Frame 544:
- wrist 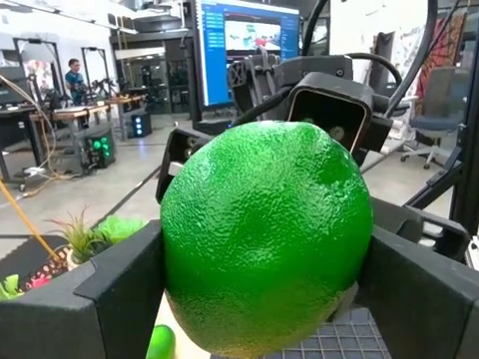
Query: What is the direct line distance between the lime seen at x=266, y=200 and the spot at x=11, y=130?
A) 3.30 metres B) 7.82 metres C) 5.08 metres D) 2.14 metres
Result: C
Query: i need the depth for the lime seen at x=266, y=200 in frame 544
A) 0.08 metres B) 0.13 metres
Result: A
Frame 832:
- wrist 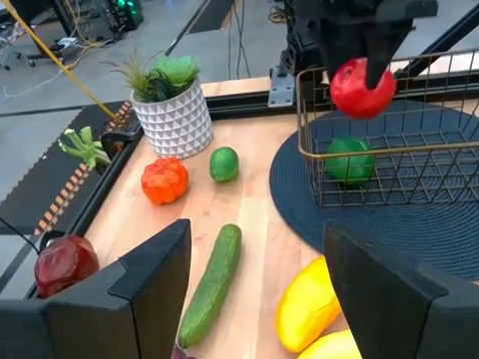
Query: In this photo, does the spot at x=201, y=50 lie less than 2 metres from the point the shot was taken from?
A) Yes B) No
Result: B
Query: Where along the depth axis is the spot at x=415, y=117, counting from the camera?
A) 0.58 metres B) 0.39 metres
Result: A
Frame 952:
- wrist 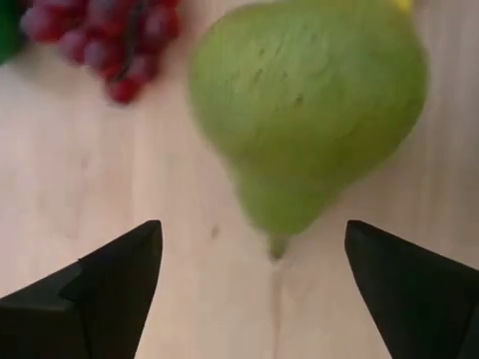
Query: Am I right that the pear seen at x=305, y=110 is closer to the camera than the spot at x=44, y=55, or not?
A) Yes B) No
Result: A
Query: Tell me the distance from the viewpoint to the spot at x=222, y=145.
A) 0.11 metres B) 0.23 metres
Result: A
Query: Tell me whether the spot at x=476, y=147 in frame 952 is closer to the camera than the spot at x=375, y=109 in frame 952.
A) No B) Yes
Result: A
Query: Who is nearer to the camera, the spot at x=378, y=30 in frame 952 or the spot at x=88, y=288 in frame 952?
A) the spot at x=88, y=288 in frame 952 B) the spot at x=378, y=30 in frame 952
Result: A
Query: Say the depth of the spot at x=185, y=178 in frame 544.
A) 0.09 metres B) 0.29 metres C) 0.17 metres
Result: A
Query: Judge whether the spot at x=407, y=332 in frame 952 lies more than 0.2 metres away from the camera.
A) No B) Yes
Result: A
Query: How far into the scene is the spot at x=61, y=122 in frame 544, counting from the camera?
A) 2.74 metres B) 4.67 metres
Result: B
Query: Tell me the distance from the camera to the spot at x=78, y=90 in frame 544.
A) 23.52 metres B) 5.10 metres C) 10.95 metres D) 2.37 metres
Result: B
